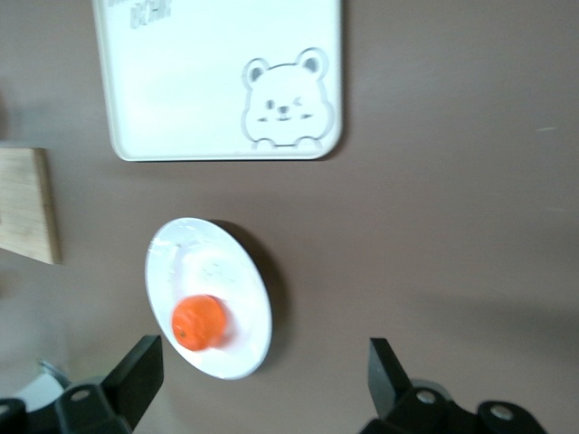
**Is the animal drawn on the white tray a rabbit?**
No, it's a bear.

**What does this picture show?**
A robot gripper's dark fingers are over a brownish-grey surface holding a white plate with an orange fruit on it, a white tray with a bear drawing, and part of a wooden board.

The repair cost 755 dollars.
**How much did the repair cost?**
The repair cost 755 dollars.

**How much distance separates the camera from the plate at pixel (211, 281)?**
49.4 cm.

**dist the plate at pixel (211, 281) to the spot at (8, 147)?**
60.1 cm.

